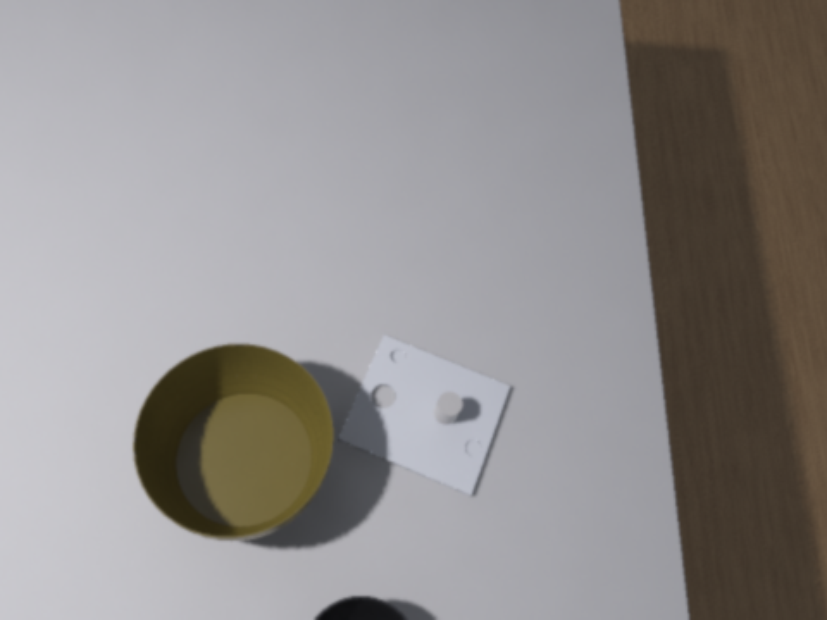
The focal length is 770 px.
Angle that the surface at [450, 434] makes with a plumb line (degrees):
90
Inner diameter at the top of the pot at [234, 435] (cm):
22
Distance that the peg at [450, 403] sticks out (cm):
4
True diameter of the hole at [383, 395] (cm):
3
